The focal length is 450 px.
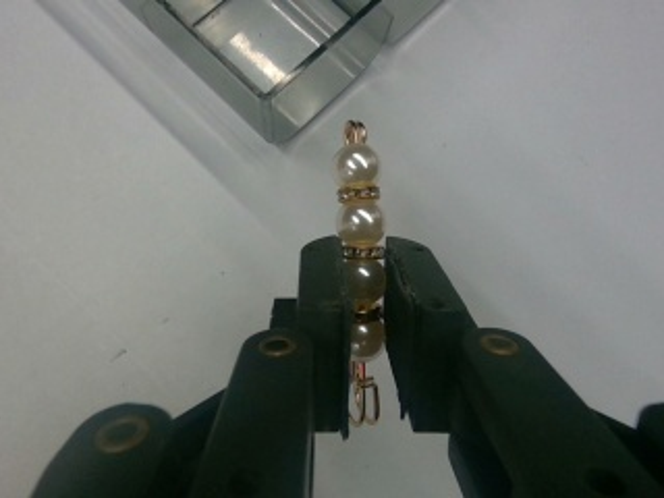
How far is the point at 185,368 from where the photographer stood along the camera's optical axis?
0.508ft

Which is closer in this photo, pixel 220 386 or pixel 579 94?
pixel 220 386

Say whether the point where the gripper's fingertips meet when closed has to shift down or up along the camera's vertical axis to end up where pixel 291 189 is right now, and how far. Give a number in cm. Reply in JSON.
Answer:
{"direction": "up", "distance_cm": 2.9}

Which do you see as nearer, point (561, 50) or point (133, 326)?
point (133, 326)

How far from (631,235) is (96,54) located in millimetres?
222

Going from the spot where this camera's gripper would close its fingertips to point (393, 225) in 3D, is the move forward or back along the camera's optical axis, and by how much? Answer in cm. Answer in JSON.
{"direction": "forward", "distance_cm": 5.9}

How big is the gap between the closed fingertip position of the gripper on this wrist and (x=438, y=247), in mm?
68

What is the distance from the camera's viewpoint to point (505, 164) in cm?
18.0

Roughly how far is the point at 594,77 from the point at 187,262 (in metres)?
0.182

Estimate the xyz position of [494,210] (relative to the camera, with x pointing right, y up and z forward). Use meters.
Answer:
(0.063, 0.015, 0.176)

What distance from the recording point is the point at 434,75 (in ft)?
0.604

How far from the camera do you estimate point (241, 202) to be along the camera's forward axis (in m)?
0.168

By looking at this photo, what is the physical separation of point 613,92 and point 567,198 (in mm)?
53

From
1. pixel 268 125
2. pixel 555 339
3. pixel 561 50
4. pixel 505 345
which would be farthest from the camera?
pixel 561 50

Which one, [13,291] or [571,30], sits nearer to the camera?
[13,291]

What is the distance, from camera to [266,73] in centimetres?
17.6

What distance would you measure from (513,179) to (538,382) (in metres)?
0.132

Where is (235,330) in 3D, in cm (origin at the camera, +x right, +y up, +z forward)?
(-3.4, -2.9, 15.9)

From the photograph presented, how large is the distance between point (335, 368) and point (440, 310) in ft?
0.068

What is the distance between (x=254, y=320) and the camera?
0.161m

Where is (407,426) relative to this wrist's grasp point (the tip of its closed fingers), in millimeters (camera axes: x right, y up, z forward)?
(20, -55, 45)

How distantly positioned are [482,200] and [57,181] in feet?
0.526

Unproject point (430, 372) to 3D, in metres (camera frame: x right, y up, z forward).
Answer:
(0.017, -0.021, 0.078)

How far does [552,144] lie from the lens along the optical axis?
183 millimetres

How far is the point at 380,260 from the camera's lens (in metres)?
0.106

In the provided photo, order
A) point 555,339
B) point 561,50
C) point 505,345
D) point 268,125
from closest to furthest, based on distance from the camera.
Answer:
point 505,345 → point 268,125 → point 555,339 → point 561,50

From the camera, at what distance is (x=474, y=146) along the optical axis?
18.0 cm
